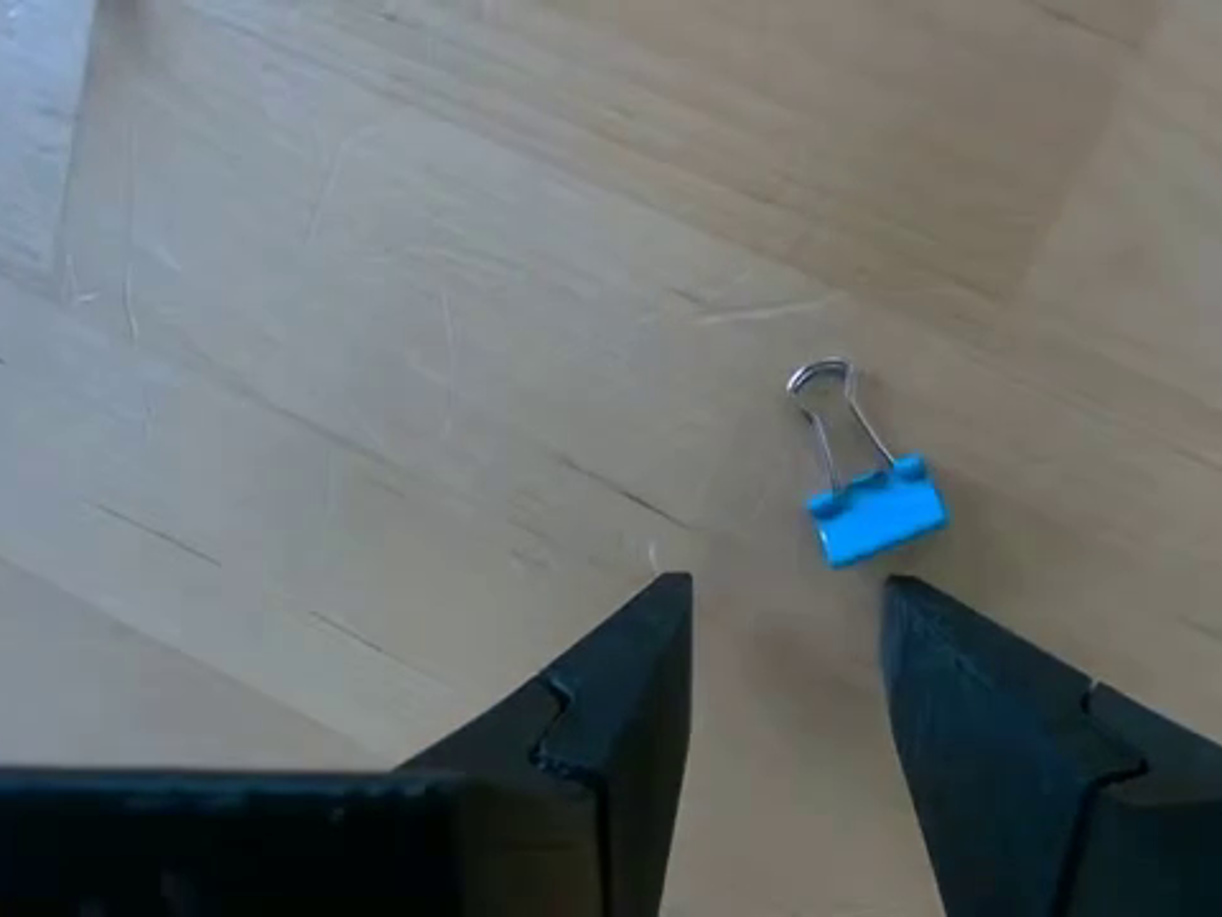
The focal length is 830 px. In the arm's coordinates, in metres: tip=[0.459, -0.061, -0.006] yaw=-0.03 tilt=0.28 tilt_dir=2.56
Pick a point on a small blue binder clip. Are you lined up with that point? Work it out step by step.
Small blue binder clip: at (871, 510)
Going straight down, the gripper lands at: (799, 599)
Gap right in the image ≈ 0.010 m
Gap up in the image ≈ 0.013 m
Image right, in the arm's axes = (cos(yaw), sin(yaw)) = (cos(-0.03), sin(-0.03)) = (1.000, -0.030)
Image up, in the arm's axes = (-sin(yaw), cos(yaw)) = (0.030, 1.000)
Move = gap right × image right + gap up × image up = 0.010 × (1.000, -0.030) + 0.013 × (0.030, 1.000) = (0.010, 0.013) m
Goal = tip + move = (0.459, -0.061) + (0.010, 0.013) = (0.469, -0.048) m
Length of the move = √(0.010² + 0.013²) = 0.016 m
Lined up (within 0.02 m)? 0.016 < 0.02, so yes
